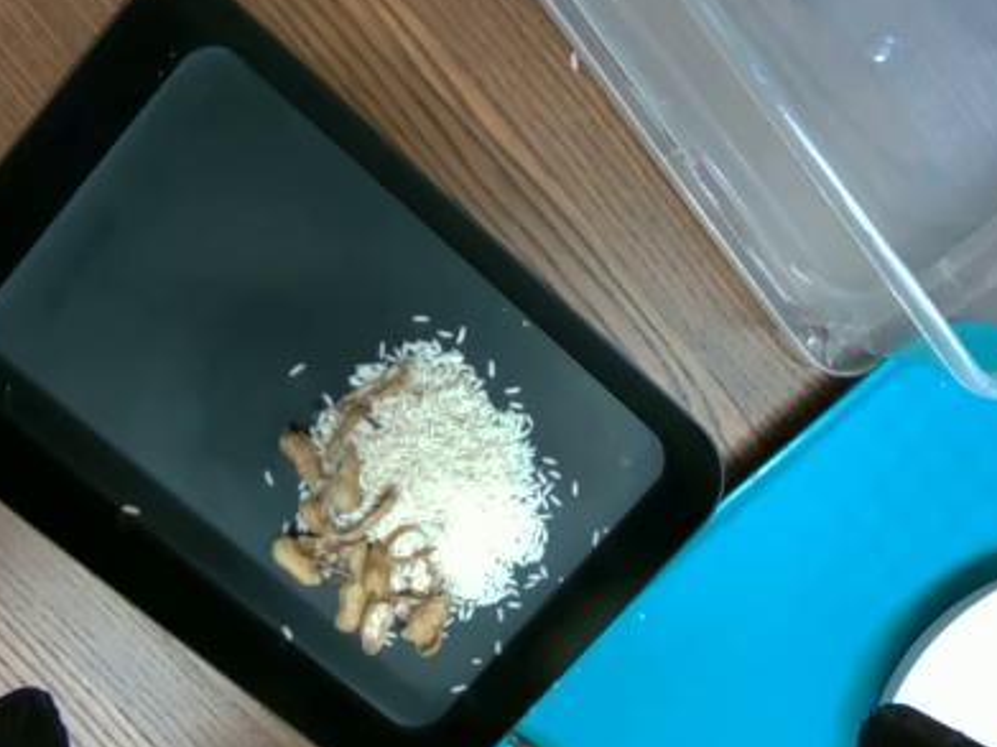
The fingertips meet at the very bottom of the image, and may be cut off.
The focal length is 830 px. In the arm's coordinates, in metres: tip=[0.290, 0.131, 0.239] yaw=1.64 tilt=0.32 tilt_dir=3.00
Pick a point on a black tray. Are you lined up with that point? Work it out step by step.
Black tray: at (202, 238)
Going straight down, the gripper lands at: (421, 447)
Gap right in the image ≈ -0.085 m
Gap up in the image ≈ 0.079 m
Image right, in the arm's axes = (cos(yaw), sin(yaw)) = (cos(1.64), sin(1.64)) = (-0.069, 0.998)
Image up, in the arm's axes = (-sin(yaw), cos(yaw)) = (-0.998, -0.069)
Move = gap right × image right + gap up × image up = -0.085 × (-0.069, 0.998) + 0.079 × (-0.998, -0.069) = (-0.073, -0.090) m
Target = tip + move = (0.290, 0.131) + (-0.073, -0.090) = (0.217, 0.041) m
Length of the move = √((-0.073)² + (-0.090)²) = 0.116 m
Lined up (within 0.02 m)? 0.116 ≥ 0.02, so no
